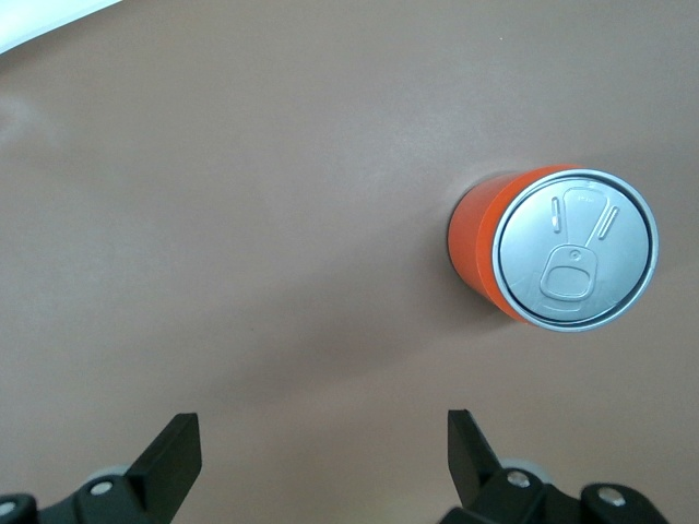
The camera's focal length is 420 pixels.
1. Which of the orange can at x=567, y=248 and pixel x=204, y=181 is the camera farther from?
Pixel x=204, y=181
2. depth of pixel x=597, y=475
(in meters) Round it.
About 0.67 m
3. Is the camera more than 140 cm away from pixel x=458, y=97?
No
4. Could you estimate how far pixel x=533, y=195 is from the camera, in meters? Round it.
About 0.42 m
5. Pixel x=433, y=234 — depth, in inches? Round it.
About 25 in
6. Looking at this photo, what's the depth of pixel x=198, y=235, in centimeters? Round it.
About 64 cm
